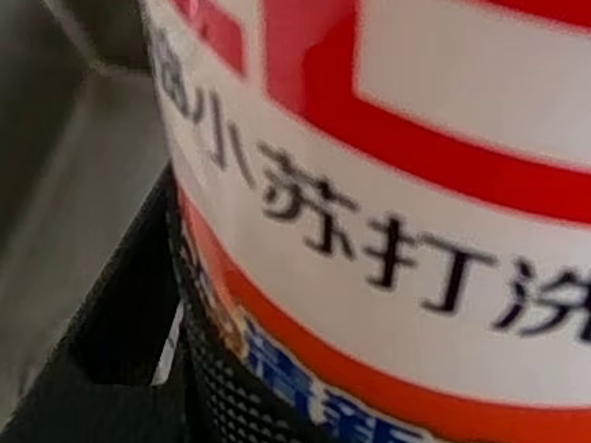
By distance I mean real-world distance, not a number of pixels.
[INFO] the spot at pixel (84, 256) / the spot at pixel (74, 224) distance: 2.9 cm
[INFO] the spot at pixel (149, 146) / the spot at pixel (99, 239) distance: 8.7 cm
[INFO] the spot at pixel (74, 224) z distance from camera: 73.5 cm
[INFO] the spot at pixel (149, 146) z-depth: 74.5 cm
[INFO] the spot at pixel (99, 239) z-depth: 72.6 cm
